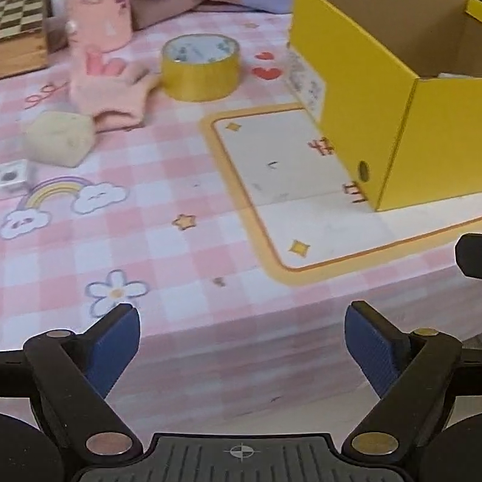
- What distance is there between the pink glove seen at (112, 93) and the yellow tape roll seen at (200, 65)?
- Approximately 3.6 inches.
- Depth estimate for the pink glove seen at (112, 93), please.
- Approximately 16.9 inches.
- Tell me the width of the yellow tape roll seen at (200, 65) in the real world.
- Approximately 3.2 inches.
